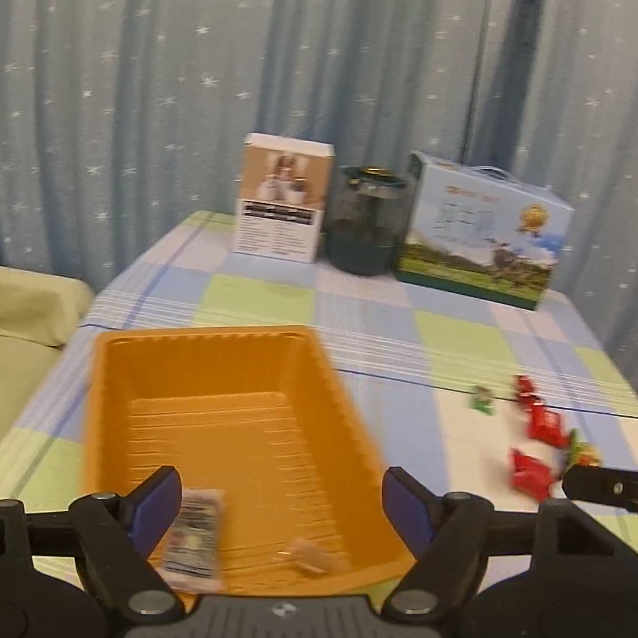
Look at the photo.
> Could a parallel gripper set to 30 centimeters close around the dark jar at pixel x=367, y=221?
Yes.
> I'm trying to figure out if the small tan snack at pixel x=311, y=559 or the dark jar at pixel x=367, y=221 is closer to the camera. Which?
small tan snack
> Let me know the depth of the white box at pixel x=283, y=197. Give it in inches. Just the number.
25.9
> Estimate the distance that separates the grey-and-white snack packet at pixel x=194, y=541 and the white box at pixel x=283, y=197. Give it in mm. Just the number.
533
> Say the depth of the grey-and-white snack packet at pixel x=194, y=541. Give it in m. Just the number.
0.292
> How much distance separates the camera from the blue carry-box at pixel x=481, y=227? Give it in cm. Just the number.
64.6
